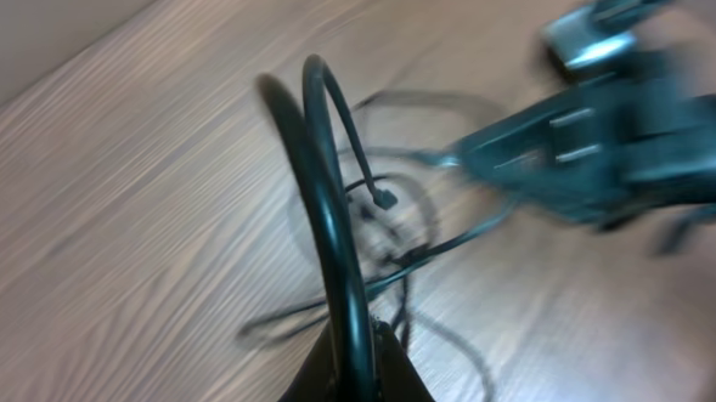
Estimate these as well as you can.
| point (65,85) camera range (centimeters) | 44.0 |
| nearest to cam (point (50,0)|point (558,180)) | point (558,180) |
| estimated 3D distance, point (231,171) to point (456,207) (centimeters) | 24.6 |
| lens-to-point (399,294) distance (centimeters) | 40.6 |
